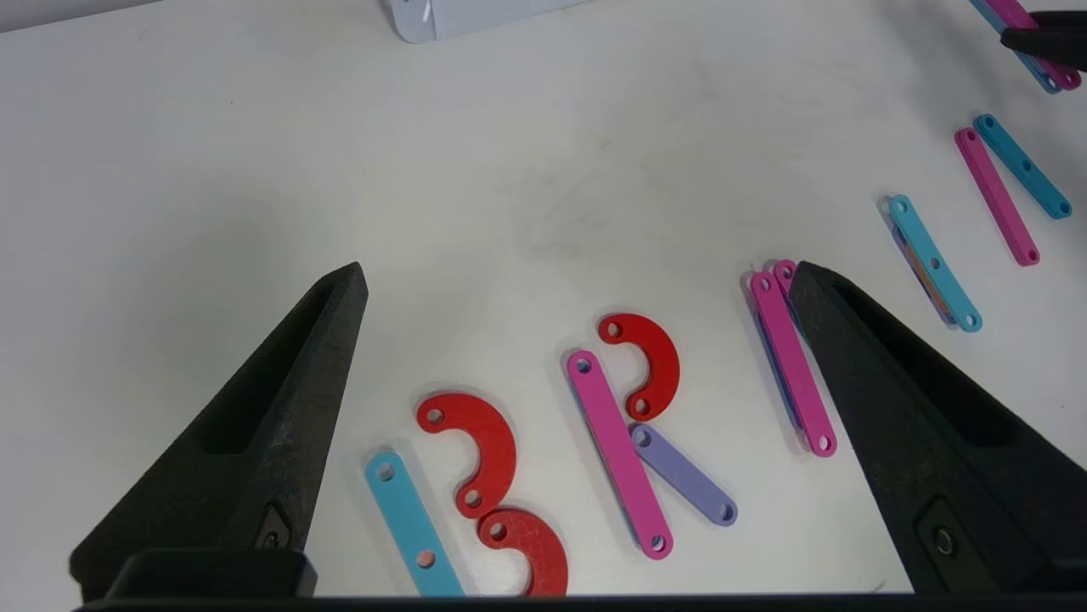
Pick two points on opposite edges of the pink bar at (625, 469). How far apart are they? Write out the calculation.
Real span ≈ 13.1 cm
Edge pixels: (577, 351), (662, 558)
Apparent span = √((662 − 577)² + (558 − 351)²) = 224 px
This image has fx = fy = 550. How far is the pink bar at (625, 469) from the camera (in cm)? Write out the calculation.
Distance = focal length × real span ÷ apparent span = 550 × 13.1 ÷ 224 = 32.2 cm
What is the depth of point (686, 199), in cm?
38.5
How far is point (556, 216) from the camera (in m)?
0.36
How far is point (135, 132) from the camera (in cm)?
30.6
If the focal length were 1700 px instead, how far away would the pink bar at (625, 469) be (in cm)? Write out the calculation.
Distance = focal length × real span ÷ apparent span = 1700 × 13.1 ÷ 224 = 99.4 cm
